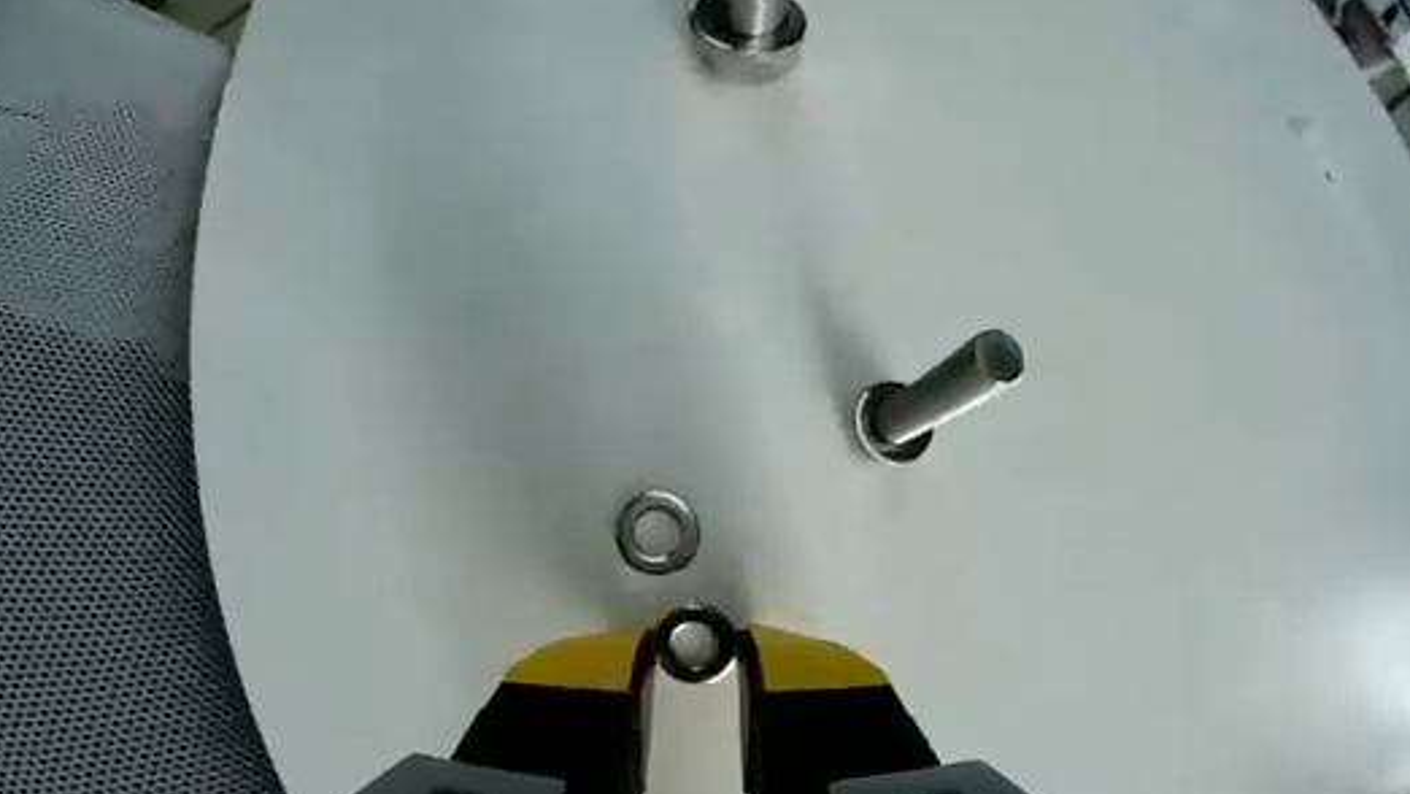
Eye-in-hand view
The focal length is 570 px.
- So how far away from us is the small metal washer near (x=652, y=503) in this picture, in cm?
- 12.7 cm
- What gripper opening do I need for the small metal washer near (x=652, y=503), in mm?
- 19 mm
